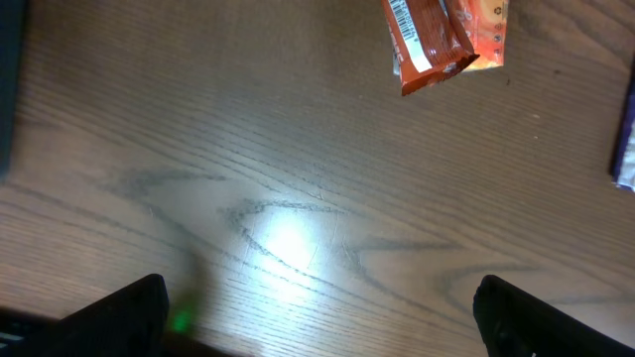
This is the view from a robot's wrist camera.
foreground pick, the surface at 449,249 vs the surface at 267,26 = the surface at 267,26
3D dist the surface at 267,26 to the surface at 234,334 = 29.4 centimetres
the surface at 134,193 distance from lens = 28.1 centimetres
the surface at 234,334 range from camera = 33.1 centimetres
